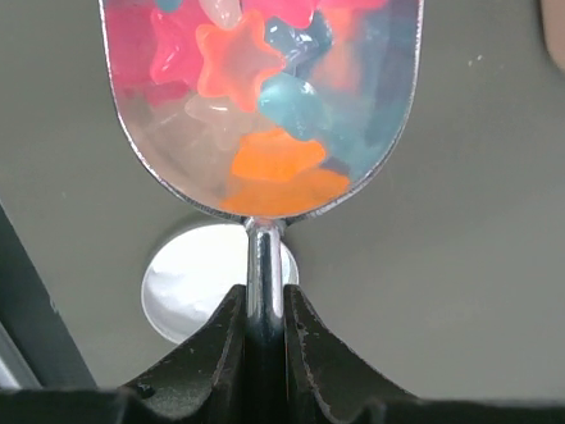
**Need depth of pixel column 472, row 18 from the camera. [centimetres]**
Close to 24.1 centimetres.

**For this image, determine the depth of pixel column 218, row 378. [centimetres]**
Roughly 8.4 centimetres.

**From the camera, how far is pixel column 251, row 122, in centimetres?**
Roughly 10.8 centimetres from the viewpoint.

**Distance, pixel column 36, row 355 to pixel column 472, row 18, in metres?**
About 0.308 metres.

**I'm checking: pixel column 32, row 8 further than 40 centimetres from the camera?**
No.

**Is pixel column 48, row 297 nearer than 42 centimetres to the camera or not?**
Yes.

